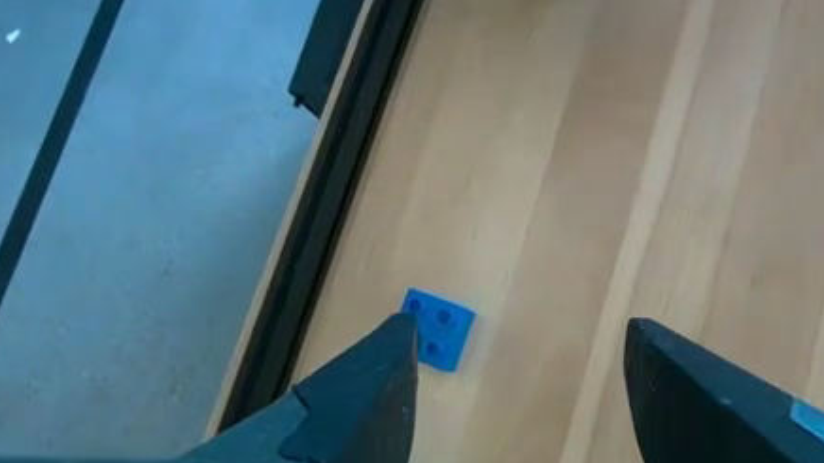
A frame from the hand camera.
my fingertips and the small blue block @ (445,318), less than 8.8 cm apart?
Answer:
No.
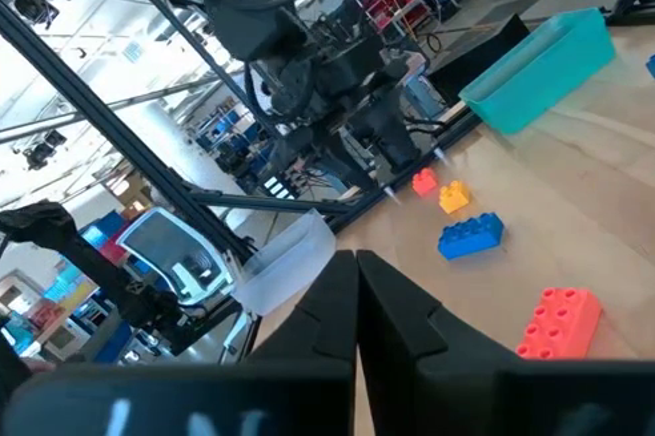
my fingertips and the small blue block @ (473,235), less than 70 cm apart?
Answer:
Yes.
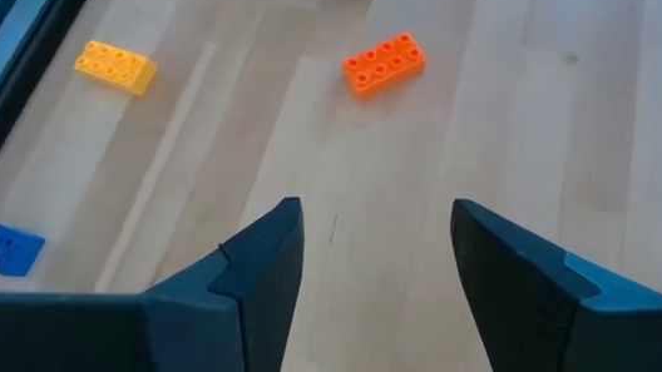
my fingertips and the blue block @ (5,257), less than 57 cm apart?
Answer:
Yes.
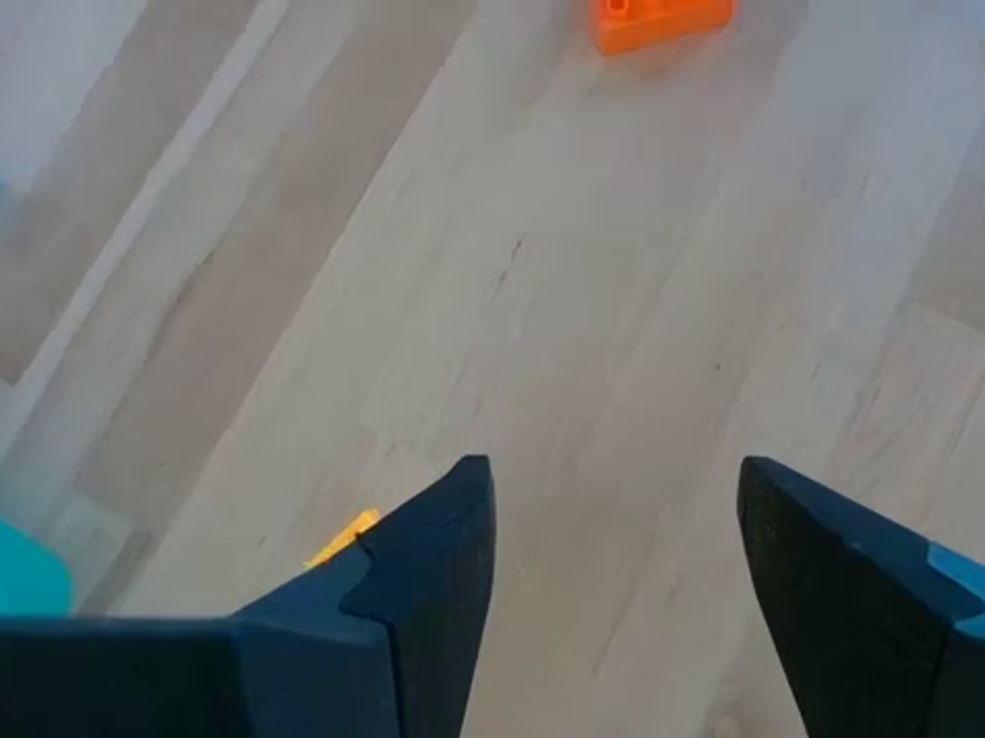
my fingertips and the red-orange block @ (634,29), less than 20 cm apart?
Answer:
No.
